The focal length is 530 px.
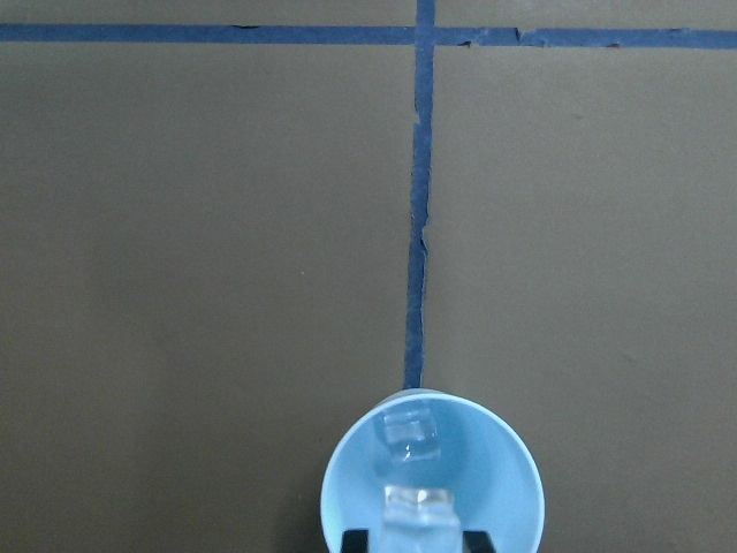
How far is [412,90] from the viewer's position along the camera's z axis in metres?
0.279

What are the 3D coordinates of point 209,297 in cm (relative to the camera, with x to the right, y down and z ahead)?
(-8.4, 1.2, 27.7)

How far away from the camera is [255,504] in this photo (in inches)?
10.59

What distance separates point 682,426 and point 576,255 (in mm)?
99

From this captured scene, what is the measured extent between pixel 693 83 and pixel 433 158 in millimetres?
139

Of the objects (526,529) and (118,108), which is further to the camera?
(118,108)

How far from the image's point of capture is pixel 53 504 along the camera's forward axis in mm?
273

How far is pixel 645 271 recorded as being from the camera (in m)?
0.268

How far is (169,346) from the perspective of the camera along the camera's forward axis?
276mm

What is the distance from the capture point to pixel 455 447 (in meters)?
0.255

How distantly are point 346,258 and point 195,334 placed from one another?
8.7 centimetres

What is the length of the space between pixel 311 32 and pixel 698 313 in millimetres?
246

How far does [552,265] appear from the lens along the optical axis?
270 mm

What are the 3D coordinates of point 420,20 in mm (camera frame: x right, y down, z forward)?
(27, -134, 281)

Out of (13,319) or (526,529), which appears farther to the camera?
(13,319)

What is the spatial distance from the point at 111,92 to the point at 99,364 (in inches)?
5.69

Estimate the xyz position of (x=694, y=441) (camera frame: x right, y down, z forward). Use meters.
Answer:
(0.160, 0.082, 0.262)

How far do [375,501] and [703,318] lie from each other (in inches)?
7.26

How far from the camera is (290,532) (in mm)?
267

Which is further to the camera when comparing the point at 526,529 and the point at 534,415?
the point at 534,415

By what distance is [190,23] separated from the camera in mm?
286
